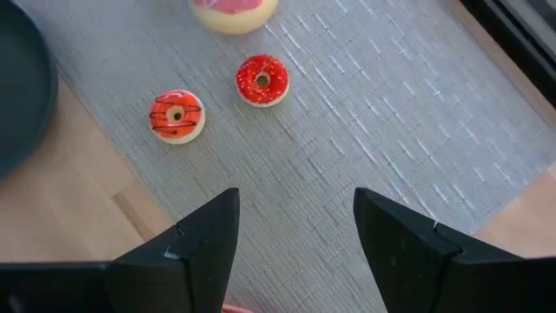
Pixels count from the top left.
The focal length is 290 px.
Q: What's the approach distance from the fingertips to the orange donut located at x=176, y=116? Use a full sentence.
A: In the gripper's forward direction, the gap from the tips to the orange donut located at x=176, y=116 measures 0.171 m.
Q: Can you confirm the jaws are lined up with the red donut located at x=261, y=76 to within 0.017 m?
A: no
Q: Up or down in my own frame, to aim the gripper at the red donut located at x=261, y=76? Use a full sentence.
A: For pointing at the red donut located at x=261, y=76, the required vertical shift in the gripper frame is up.
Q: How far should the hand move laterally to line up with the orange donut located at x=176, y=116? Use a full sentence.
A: Lining my fingers up with the orange donut located at x=176, y=116 takes a sideways move of 0.107 m to the left.
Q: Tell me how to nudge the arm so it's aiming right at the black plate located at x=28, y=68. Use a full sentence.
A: You point straight at the black plate located at x=28, y=68 after moving 0.243 m to the left and 0.041 m up.
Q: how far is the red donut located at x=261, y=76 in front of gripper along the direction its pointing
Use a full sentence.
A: For the fingertips to be even with the red donut located at x=261, y=76, the arm must advance 0.190 m.
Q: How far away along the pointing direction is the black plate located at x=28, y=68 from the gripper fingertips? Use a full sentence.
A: For the fingertips to be even with the black plate located at x=28, y=68, the arm must advance 0.178 m.
